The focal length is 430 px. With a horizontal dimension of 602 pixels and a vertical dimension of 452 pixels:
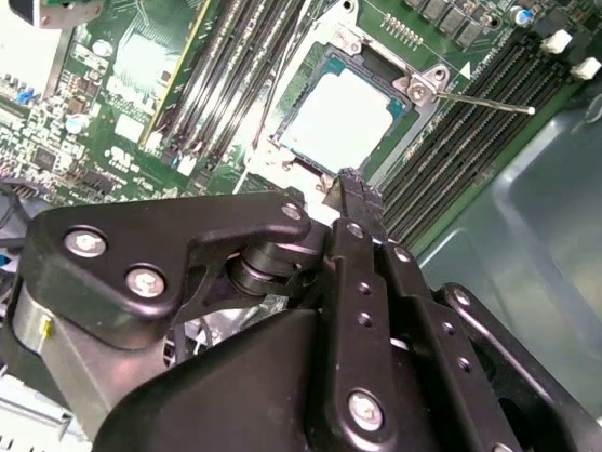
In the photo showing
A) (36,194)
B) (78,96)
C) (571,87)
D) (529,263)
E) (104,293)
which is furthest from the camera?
(36,194)

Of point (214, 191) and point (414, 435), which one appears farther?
point (214, 191)

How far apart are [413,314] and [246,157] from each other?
6.59 inches

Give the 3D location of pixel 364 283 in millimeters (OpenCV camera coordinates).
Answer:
(14, 13, 95)

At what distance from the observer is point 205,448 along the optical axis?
2.11 inches

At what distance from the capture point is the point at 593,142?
191 mm

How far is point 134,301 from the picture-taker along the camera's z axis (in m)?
0.066

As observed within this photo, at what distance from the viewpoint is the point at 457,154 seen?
0.760ft

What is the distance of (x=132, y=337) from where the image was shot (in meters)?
0.068

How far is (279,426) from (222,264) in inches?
1.90

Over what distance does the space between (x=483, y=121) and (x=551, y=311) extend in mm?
106

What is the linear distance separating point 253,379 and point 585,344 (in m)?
0.134

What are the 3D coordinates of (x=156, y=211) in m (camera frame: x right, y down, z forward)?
(-0.029, -0.003, 0.088)

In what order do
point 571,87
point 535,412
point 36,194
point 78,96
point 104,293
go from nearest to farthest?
point 104,293, point 535,412, point 571,87, point 78,96, point 36,194

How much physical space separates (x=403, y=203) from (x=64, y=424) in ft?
0.779

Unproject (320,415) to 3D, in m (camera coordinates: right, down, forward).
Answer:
(0.003, 0.027, 0.061)

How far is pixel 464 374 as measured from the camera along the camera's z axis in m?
0.079

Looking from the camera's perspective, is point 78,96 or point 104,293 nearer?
point 104,293

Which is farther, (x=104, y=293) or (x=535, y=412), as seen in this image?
(x=535, y=412)

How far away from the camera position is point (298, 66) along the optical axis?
215 millimetres

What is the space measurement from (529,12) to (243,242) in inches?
7.04

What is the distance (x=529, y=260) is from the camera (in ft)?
0.617

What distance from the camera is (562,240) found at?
0.585 ft
